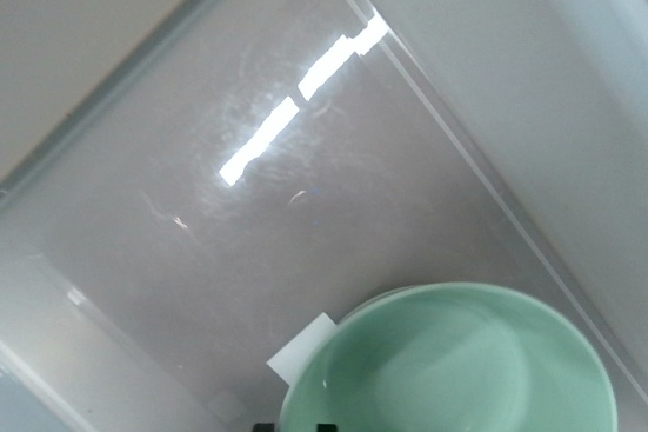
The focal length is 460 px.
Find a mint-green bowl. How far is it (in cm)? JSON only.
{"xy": [459, 390], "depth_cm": 20.2}
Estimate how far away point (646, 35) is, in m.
0.174
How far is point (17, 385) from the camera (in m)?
0.202
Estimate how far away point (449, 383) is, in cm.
20.1
